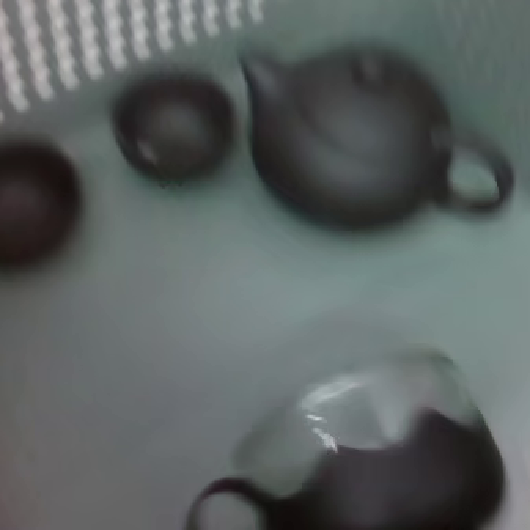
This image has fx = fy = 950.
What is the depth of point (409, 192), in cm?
35.9
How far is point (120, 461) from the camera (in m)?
0.311
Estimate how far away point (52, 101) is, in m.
0.366
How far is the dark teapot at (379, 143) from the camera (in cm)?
36.2
